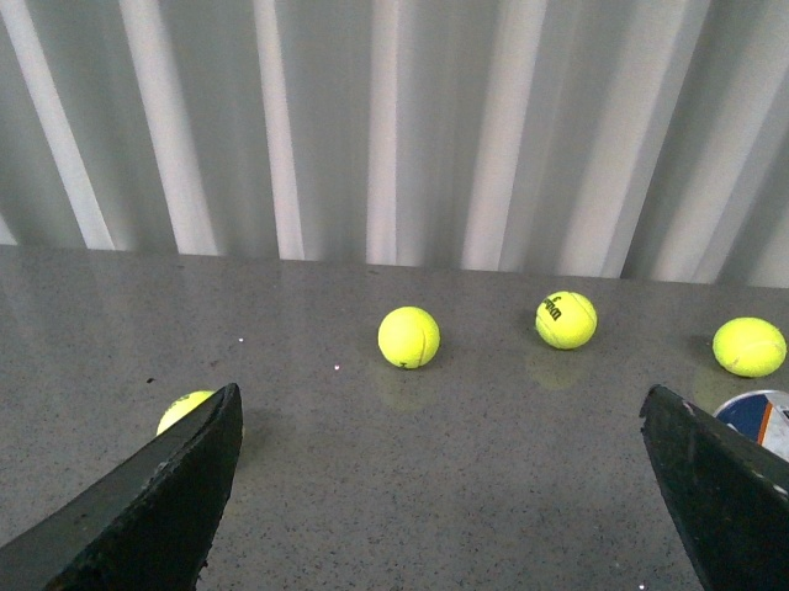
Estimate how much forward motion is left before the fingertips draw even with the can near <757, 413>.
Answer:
16.8 cm
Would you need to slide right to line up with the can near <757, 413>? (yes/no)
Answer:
yes
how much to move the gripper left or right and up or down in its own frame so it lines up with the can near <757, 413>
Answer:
23.5 cm to the right / 15.8 cm down
